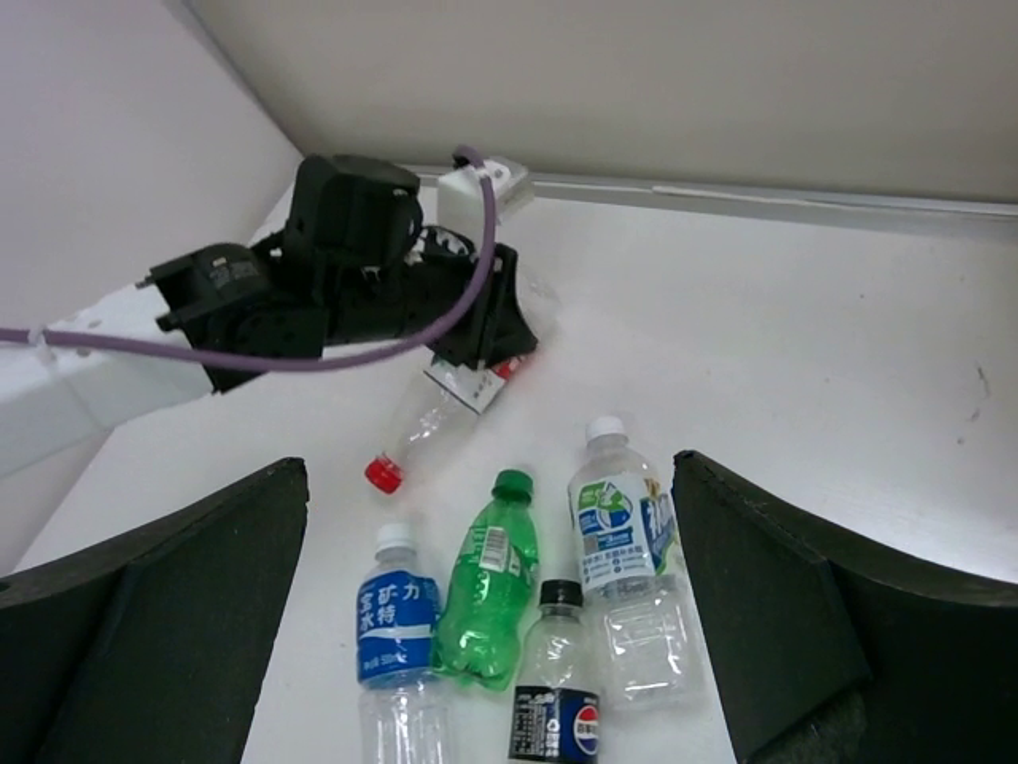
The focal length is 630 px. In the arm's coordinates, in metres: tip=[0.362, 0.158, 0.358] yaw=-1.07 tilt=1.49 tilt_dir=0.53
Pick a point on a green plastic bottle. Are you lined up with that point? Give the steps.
Green plastic bottle: at (497, 564)
Spot straight below the gripper: (674, 677)
Error right in the image ≈ -0.109 m
Error up in the image ≈ 0.079 m
Image right, in the arm's axes = (cos(yaw), sin(yaw)) = (cos(-1.07), sin(-1.07)) = (0.480, -0.877)
Image up, in the arm's axes = (-sin(yaw), cos(yaw)) = (0.877, 0.480)
Move = error right × image right + error up × image up = -0.109 × (0.480, -0.877) + 0.079 × (0.877, 0.480) = (0.017, 0.134) m
New position = tip + move = (0.362, 0.158) + (0.017, 0.134) = (0.379, 0.292) m
Distance to move = √(0.017² + 0.134²) = 0.135 m
Lined up (within 0.02 m)? 0.135 ≥ 0.02, so no
